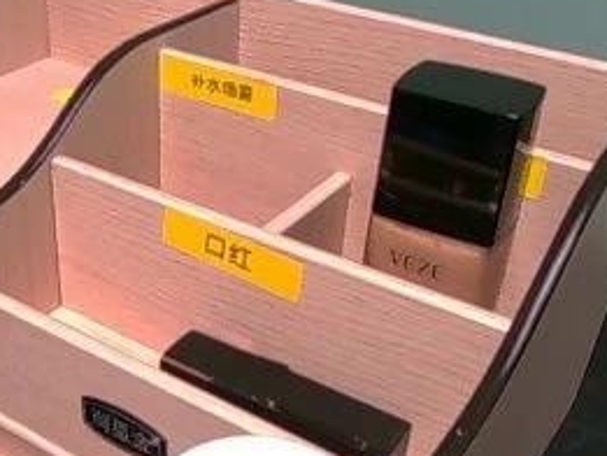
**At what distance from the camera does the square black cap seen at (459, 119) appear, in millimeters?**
Somewhere near 243 millimeters.

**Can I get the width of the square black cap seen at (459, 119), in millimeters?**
My estimate is 35 millimeters.

